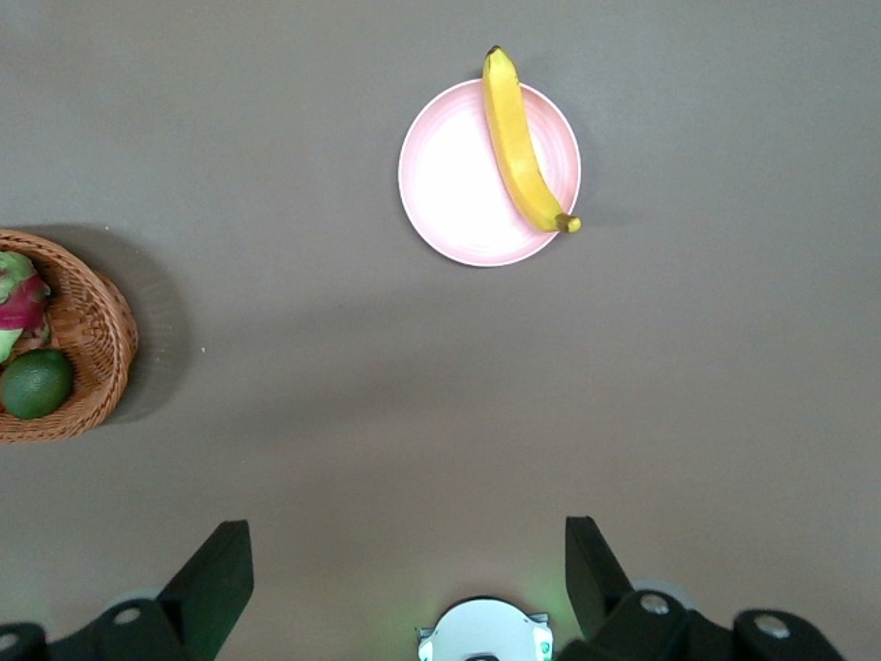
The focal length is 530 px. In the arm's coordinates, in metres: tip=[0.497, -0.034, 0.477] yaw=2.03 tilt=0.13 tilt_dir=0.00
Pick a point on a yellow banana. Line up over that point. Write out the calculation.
Yellow banana: pixel (530, 193)
Going straight down, the gripper lands at: (453, 290)
Gap right in the picture ≈ 0.083 m
Gap up in the picture ≈ 0.109 m
Picture right, in the arm's axes = (cos(yaw), sin(yaw)) = (cos(2.03), sin(2.03)) = (-0.443, 0.896)
Picture up, in the arm's axes = (-sin(yaw), cos(yaw)) = (-0.896, -0.443)
Move = gap right × picture right + gap up × picture up = 0.083 × (-0.443, 0.896) + 0.109 × (-0.896, -0.443) = (-0.134, 0.026) m
Goal = tip + move = (0.497, -0.034) + (-0.134, 0.026) = (0.363, -0.008) m
Distance to move = √((-0.134)² + 0.026²) = 0.136 m
Lined up to begin with (within 0.02 m)? 0.136 ≥ 0.02, so no
